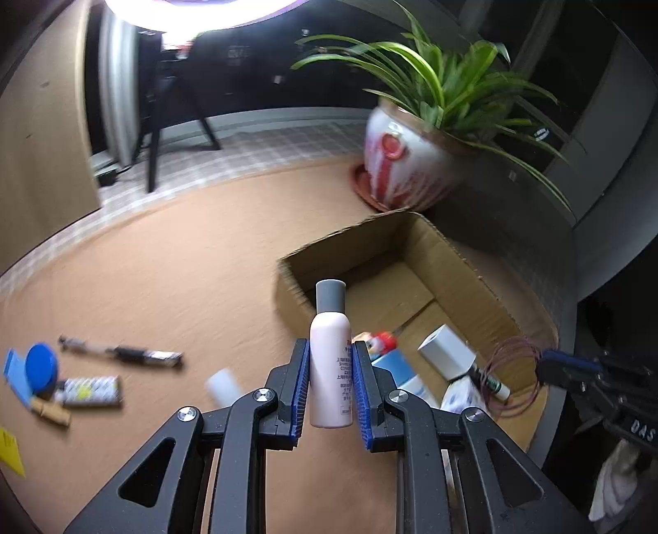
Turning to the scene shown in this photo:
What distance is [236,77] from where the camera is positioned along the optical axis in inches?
13.50

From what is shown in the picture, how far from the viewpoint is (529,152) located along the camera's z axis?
91.1cm

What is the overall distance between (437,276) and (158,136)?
392 millimetres

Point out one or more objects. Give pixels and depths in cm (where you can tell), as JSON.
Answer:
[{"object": "worktop", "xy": [165, 267], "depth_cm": 21.6}, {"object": "cardboard box", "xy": [485, 283]}, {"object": "pale pink bottle", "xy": [330, 362], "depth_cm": 10.9}]

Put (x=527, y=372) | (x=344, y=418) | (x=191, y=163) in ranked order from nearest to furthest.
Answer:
(x=344, y=418) < (x=527, y=372) < (x=191, y=163)

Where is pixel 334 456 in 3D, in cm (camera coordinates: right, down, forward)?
(0.4, 14.1, 16.5)

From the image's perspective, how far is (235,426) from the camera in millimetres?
62

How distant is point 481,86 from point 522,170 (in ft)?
4.236

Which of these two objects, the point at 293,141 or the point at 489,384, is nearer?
the point at 489,384

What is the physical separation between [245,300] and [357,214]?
0.625 ft

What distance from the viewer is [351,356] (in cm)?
11.6

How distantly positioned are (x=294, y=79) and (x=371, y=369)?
0.573 meters

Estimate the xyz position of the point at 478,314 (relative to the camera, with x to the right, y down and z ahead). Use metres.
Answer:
(0.162, 0.039, 0.240)

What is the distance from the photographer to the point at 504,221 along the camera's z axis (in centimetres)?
47.9

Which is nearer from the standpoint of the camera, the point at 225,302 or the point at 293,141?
the point at 225,302

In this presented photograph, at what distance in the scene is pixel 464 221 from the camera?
407 millimetres

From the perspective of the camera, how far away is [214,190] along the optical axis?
0.291 metres

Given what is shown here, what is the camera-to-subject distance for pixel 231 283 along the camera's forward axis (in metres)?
0.228
